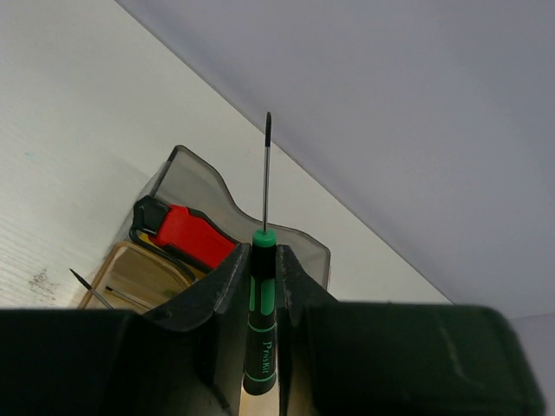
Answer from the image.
Question: Measure how far the screwdriver at (x=262, y=303) and the cutter at (x=195, y=236) are from each other. Give it in inches. A rough figure will do. Return JSON.
Answer: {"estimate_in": 4}

Question: How much farther from the camera is the spot at (x=530, y=99) than the screwdriver at (x=262, y=303)? Give it in inches. A rough figure will do. Return JSON.
Answer: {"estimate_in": 7}

Question: I need to know: is the spot at (x=468, y=276) nearer the camera than the cutter at (x=195, y=236) is? Return JSON.
Answer: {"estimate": false}

Question: How far are the spot at (x=110, y=237) and the spot at (x=468, y=276) from each other? Give it in inches. A rough figure will do. Return JSON.
Answer: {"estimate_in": 22}

Question: For this photo, is the spot at (x=247, y=211) or the spot at (x=303, y=223) closer to the camera? Return JSON.
Answer: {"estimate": "spot at (x=247, y=211)"}

Question: Determine whether the spot at (x=110, y=237) is located at a distance greater than 4 inches from the camera. Return JSON.
Answer: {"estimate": true}

Question: Let me know the depth of the spot at (x=342, y=86). Give it in inches. A rough figure will do. Return JSON.
Answer: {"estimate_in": 14}

Question: Compute the norm of the vector from the spot at (x=212, y=354) to the spot at (x=247, y=211). Give it in inches. A rough figure will do. Return JSON.
Answer: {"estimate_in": 11}

